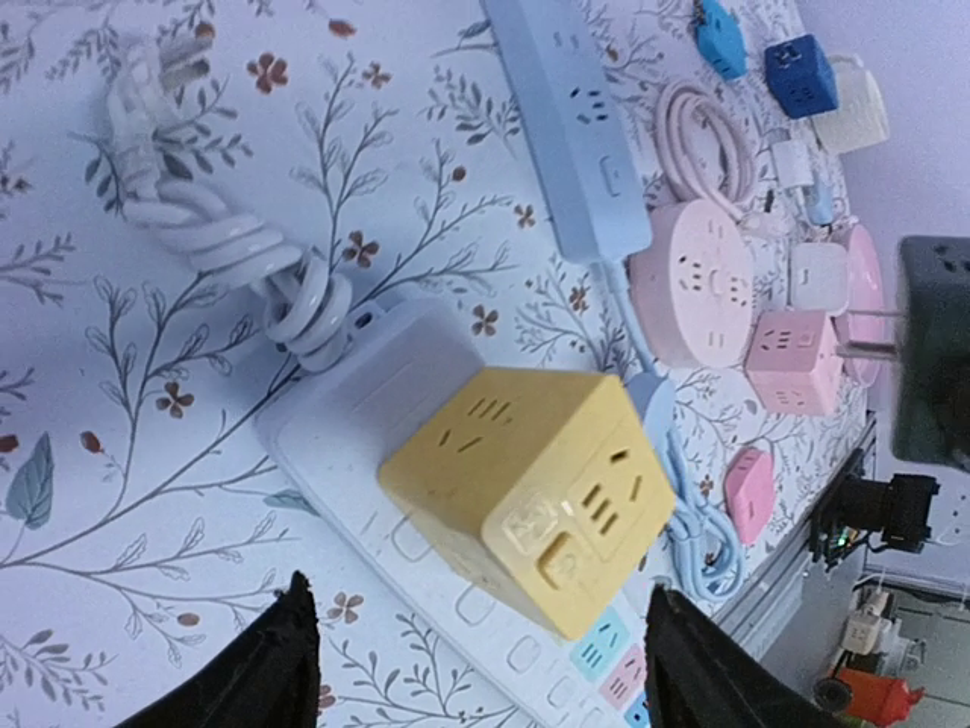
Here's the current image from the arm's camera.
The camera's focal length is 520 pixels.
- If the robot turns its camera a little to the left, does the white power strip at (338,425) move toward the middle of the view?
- yes
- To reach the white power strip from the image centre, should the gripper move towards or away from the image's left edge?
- towards
